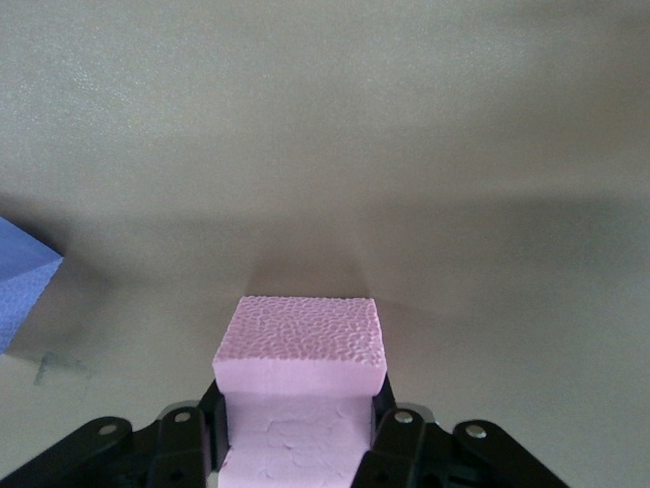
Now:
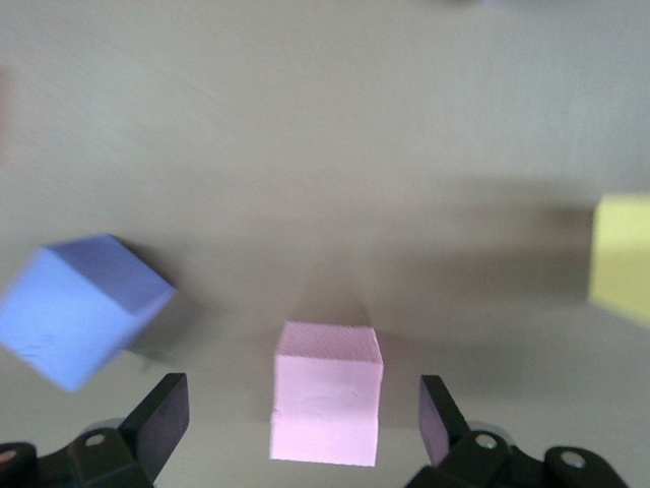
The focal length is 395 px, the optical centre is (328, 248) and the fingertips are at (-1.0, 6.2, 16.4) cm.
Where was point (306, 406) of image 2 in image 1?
[269, 436]
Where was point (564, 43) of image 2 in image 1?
out of view
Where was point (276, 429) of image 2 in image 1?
[227, 476]
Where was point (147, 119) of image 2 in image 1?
out of view
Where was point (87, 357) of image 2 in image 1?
out of view
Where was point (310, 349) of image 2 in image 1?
[271, 343]
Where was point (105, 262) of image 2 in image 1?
out of view
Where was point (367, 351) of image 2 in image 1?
[362, 341]
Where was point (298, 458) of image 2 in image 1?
out of view
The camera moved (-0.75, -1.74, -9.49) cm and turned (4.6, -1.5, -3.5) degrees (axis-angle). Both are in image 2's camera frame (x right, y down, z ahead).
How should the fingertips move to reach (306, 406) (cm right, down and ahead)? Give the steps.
Same point in image 1: (269, 436)
Lens distortion: small
Corrected for the turn = (269, 436) rotated by (-4.6, 1.5, 3.5) degrees = (264, 472)
Disparity in y = 472 - 406 = 66 px
Pixels from centre = 472 - 248 = 224 px
Depth = (focal length × move down - pixels from centre × move ahead) / disparity = (395 × (-1.74) - 224 × (-9.49)) / 66 = (-687.3 - (-2125.76)) / 66 = 1438.46 / 66 = 21.8 cm
Right of the camera = (x - centre x) × depth / focal length = (306 - 328) × 21.8 / 395 = -1.2 cm
Down from the camera = (y - centre y) × depth / focal length = (406 - 248) × 21.8 / 395 = 8.7 cm
From the fingertips = (right, down, depth) - fingertips = (-1.2, 8.7, 21.8) - (-1.0, 6.2, 16.4) = (-0.2, 2.5, 5.4) cm
Between the fingers? no
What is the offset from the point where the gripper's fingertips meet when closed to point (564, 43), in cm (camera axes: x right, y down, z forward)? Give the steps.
Same point in image 1: out of view, so can't triangulate
Depth by eye ≈ 23.6 cm
Right of the camera ≈ 14.3 cm
Down from the camera ≈ -12.4 cm
From the fingertips = (right, down, depth) - fingertips = (14.3, -12.4, 23.6) - (-1.0, 6.2, 16.4) = (15.3, -18.6, 7.2) cm
Between the fingers? no
